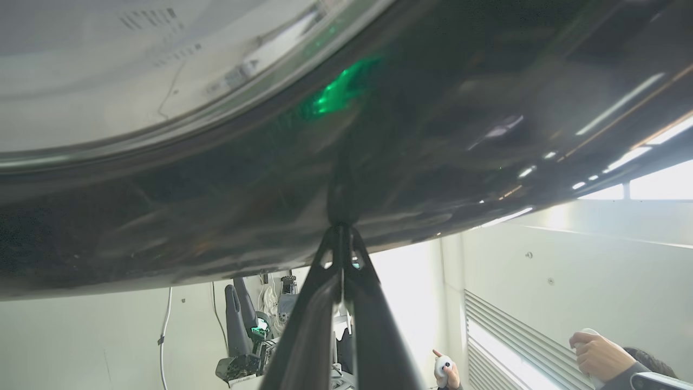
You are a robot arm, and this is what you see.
### What's the distance from my viewpoint to the spot at (67, 309)?
57.5 cm

